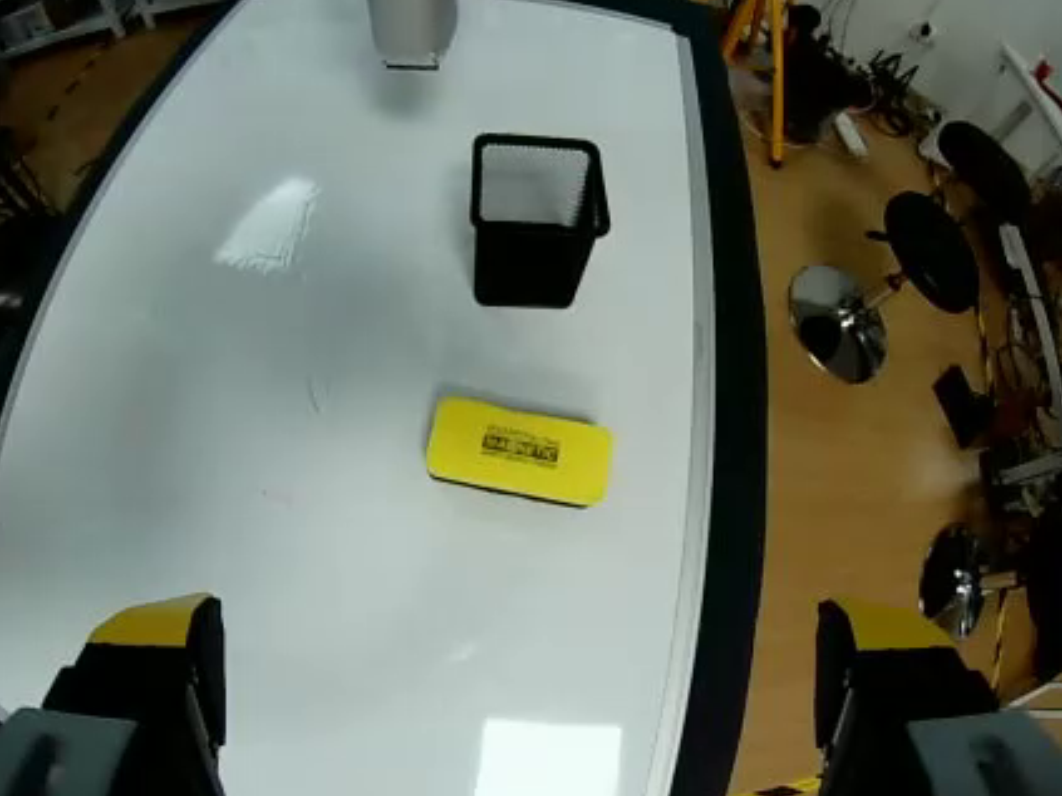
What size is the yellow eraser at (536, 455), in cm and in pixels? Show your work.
Real span ≈ 10.9 cm
Endpoints: (430, 434), (608, 470)
Span in pixels = √((608 − 430)² + (470 − 434)²) = 182 px
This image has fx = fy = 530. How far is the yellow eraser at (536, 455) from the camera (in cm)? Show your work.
Depth = focal length × real span ÷ span in pixels = 530 × 10.9 ÷ 182 = 31.7 cm
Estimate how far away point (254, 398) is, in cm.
33.5
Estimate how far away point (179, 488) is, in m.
0.307
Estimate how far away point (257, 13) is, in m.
0.495
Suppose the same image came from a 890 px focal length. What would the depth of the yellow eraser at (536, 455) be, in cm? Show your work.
Depth = focal length × real span ÷ span in pixels = 890 × 10.9 ÷ 182 = 53.3 cm
